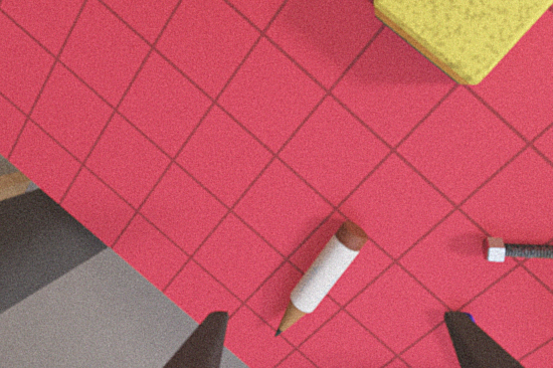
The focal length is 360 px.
How far in front of the end effector tip, along its axis, is the bolt, in m? Roughly is fine.
0.07 m
In the wrist camera image, what side-to-side and up-down translation aligns the tool tip with the spot at pixel [46, 125], in m? Roughly is fine.
left: 0.19 m; up: 0.02 m
Should you shift left or right to be lined up with the bolt?
right
Say the move that gets the fingers lined up with the spot at pixel [470, 118]. Give it in m. Roughly is fine.
right: 0.08 m; up: 0.04 m
From the camera, how far is the marker at [323, 272], in m? Roughly is fine.
0.21 m
